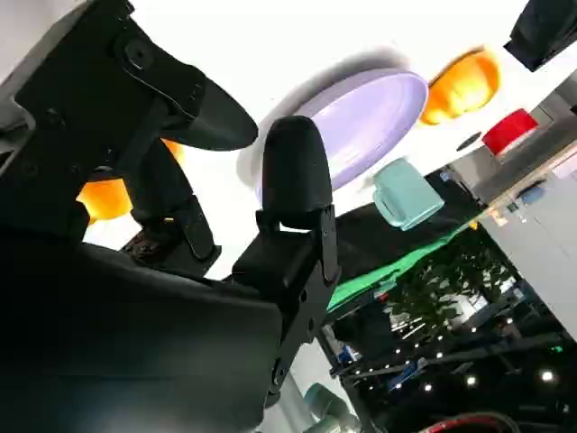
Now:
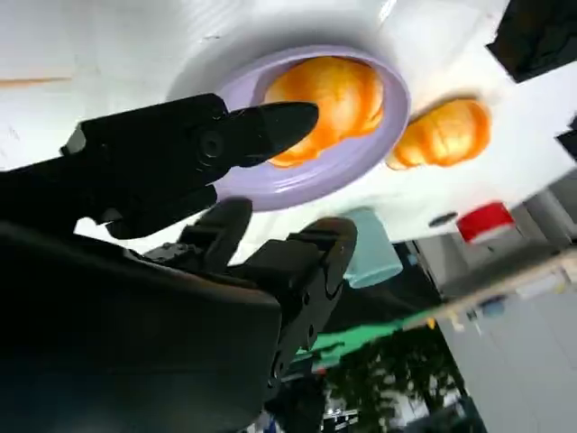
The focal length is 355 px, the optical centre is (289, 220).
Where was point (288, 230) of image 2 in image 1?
[336, 199]
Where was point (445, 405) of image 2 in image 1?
[503, 292]
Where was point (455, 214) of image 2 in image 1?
[479, 133]
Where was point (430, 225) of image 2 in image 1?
[458, 149]
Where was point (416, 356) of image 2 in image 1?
[465, 256]
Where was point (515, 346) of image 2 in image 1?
[561, 225]
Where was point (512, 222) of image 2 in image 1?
[536, 124]
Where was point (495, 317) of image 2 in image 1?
[536, 202]
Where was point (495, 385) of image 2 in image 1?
[548, 265]
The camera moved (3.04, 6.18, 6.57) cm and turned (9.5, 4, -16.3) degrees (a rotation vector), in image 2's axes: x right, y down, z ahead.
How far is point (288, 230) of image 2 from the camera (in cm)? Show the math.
Same point in image 1: (336, 199)
Lens distortion: small
With the camera's turn undone = (336, 199) rotated by (-9.5, -4, 16.3) degrees = (307, 268)
Parallax in y = 268 - 230 = 38 px
Pixels from centre = 268 - 220 = 48 px
Depth = (focal length × move down - pixels from centre × move ahead) / parallax = (355 × 6.18 - 48 × 6.57) / 38 = (2193.9 - 315.36) / 38 = 1878.54 / 38 = 49.4 cm
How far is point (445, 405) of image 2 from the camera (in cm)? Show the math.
Same point in image 1: (503, 292)
Lens distortion: small
With the camera's turn undone = (503, 292) rotated by (-9.5, -4, 16.3) degrees = (445, 408)
Parallax in y = 408 - 405 = 3 px, too small to triangulate
Depth by eye ≈ 395.0 cm
